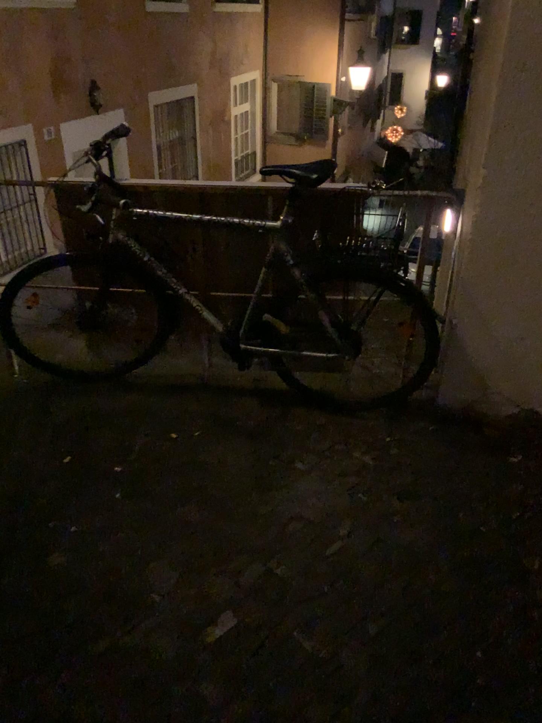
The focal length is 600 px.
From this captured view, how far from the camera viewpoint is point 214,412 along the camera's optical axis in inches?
101

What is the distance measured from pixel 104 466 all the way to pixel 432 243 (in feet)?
7.75

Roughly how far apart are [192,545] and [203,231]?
1236 mm

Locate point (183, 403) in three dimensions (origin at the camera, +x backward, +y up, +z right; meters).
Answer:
(-2.63, -0.22, -0.38)

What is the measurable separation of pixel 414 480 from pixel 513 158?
3.80 ft

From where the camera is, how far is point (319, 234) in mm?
2162

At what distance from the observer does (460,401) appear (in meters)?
2.47

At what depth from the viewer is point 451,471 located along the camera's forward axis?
2232 millimetres

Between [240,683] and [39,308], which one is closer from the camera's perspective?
[240,683]

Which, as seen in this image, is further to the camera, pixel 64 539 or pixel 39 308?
pixel 39 308

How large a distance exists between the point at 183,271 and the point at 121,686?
5.24 ft

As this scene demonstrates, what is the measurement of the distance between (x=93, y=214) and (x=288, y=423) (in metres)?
1.16

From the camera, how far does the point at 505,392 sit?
234 centimetres

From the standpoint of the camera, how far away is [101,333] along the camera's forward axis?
2730mm

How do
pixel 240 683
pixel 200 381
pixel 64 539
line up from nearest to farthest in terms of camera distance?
pixel 240 683 → pixel 64 539 → pixel 200 381

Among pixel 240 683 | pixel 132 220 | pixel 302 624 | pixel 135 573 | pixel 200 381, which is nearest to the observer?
pixel 240 683

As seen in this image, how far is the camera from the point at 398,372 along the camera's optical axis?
270 centimetres

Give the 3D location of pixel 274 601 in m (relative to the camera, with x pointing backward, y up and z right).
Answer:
(-1.72, -0.72, 0.01)

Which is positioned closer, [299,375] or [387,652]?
[387,652]

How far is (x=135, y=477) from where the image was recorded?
7.21 ft

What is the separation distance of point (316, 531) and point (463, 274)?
1.12 meters

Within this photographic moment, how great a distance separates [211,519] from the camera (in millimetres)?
2010

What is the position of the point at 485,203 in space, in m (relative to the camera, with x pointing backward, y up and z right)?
(-2.09, 0.53, 0.76)
